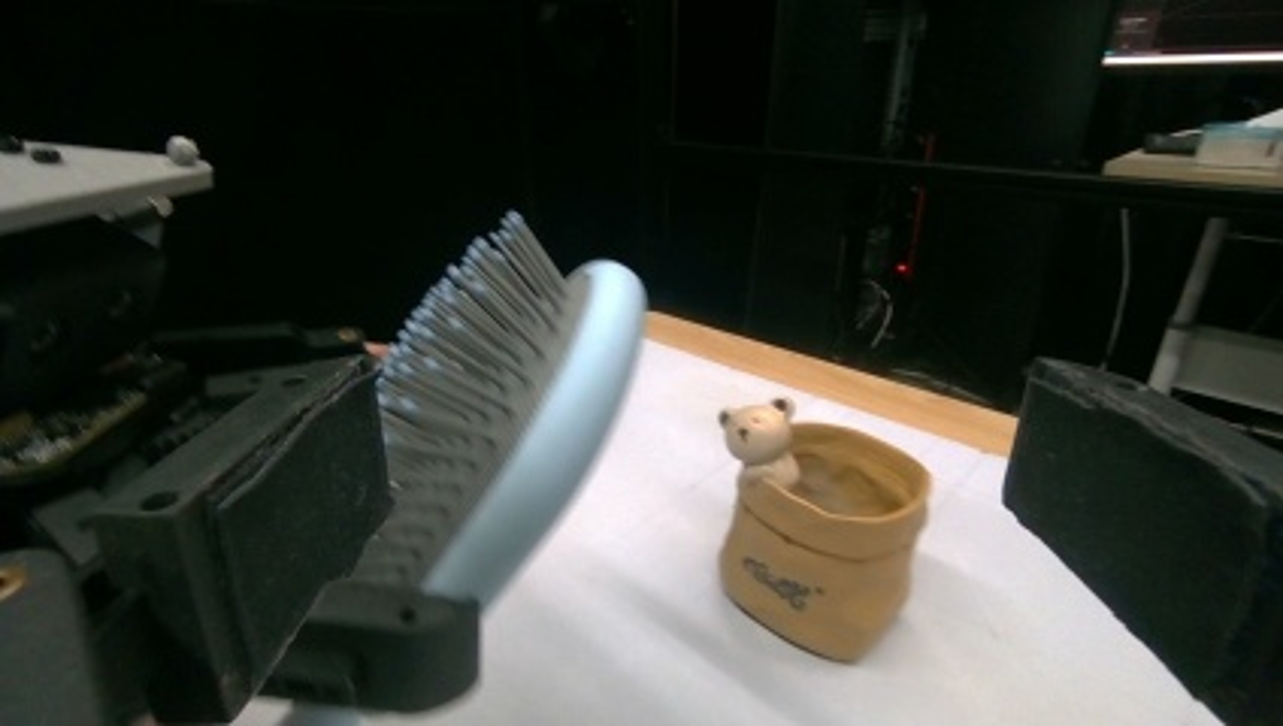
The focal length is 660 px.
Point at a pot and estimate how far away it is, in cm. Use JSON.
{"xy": [824, 536], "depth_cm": 25.4}
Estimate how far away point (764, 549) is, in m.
0.278
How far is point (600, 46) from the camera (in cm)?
142.9
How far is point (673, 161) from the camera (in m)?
1.478
